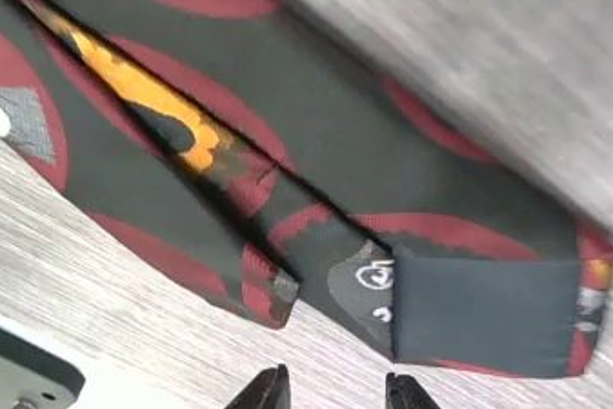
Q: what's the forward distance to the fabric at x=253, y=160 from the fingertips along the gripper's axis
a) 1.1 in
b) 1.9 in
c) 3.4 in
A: b)
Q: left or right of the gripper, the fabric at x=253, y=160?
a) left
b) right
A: a)
